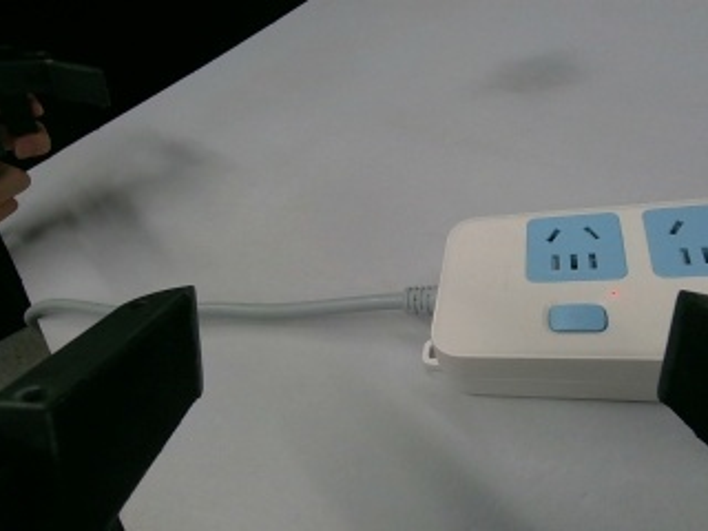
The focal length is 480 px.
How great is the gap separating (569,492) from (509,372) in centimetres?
4.1

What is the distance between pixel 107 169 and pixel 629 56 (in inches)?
17.65

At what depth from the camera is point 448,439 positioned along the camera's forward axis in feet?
0.573

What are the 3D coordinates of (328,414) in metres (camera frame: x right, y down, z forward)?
(-0.010, 0.062, 0.200)

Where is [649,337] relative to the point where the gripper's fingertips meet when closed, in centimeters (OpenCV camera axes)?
(7.6, 1.6, 3.2)

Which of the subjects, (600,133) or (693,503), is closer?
(693,503)

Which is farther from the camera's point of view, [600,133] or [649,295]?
[600,133]

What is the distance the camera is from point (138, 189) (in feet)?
1.363

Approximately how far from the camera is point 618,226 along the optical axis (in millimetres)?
175

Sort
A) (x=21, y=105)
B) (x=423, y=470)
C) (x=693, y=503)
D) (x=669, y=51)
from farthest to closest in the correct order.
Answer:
(x=21, y=105) → (x=669, y=51) → (x=423, y=470) → (x=693, y=503)

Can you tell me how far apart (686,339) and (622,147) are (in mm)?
197

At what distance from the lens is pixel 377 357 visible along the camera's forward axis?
211 mm

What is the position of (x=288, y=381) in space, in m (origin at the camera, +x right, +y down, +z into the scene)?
(-0.029, 0.052, 0.219)

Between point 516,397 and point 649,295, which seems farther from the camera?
point 516,397

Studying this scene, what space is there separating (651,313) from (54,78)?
387mm

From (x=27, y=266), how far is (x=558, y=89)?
41.1cm

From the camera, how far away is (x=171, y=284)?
0.988 feet

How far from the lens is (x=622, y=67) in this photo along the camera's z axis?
29.0cm

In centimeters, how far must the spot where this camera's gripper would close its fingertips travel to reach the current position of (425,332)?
10.2

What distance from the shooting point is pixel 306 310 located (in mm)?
232

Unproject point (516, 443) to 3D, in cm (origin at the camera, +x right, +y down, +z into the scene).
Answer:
(5.7, 6.2, 16.5)

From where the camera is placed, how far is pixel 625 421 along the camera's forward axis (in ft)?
0.514

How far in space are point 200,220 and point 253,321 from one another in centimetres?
12.1

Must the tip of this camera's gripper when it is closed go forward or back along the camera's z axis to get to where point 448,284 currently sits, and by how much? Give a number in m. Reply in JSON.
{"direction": "forward", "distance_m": 0.074}

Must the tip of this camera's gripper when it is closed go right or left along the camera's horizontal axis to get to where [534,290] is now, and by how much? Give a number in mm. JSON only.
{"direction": "right", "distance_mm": 50}

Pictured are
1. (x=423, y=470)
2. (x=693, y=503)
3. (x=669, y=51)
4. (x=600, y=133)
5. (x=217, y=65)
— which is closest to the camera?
(x=693, y=503)

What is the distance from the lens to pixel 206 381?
9.29 inches
